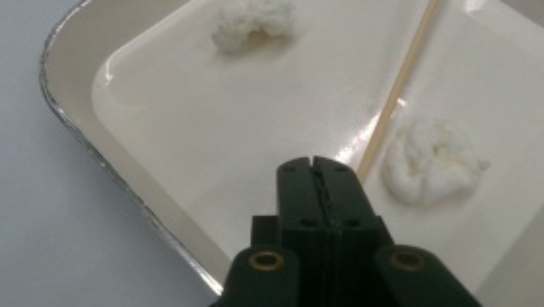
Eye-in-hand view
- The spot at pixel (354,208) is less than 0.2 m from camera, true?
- Yes
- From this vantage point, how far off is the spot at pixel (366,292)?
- 7.6 cm
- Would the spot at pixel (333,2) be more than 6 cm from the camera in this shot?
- Yes
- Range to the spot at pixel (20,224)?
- 11.7 cm
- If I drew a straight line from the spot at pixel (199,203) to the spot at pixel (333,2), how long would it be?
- 8.8 cm
